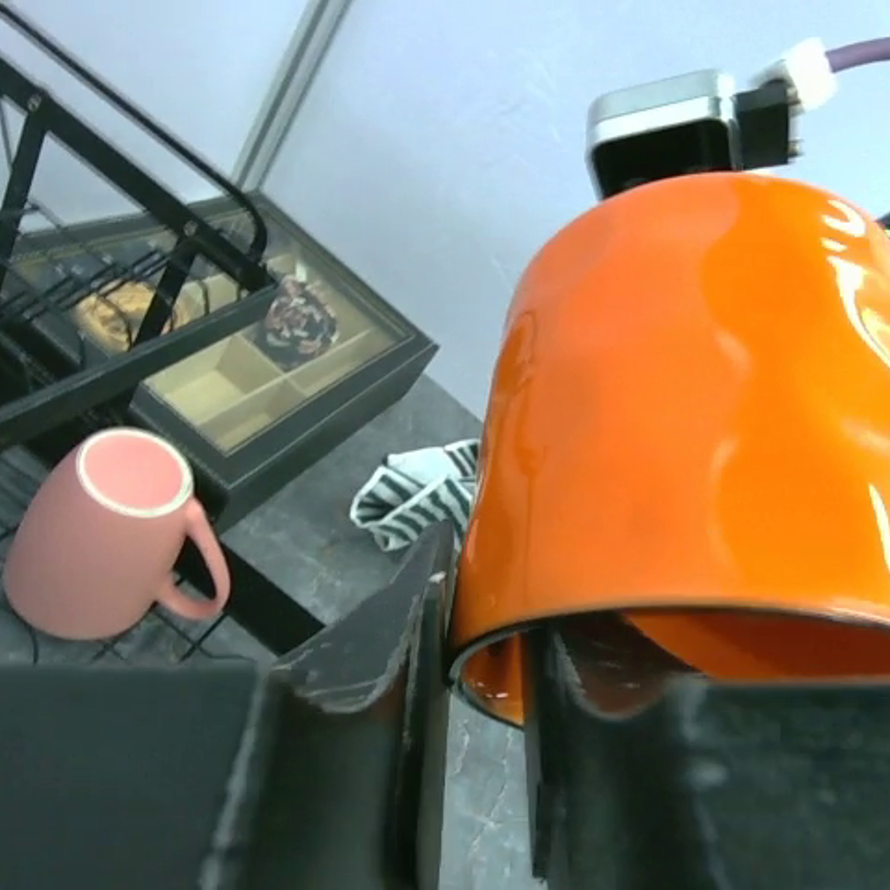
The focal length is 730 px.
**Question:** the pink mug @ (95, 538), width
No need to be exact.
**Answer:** approx. 11 centimeters

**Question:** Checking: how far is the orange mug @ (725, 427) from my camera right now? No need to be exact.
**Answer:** approx. 10 centimeters

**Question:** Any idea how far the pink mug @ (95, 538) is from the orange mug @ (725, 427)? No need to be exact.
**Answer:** approx. 35 centimeters

